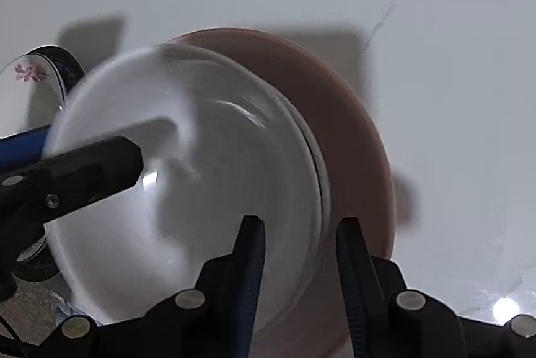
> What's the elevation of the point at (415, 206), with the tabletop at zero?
0.0 centimeters
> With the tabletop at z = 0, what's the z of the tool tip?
8.1 centimeters
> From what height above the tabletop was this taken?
21.0 centimeters
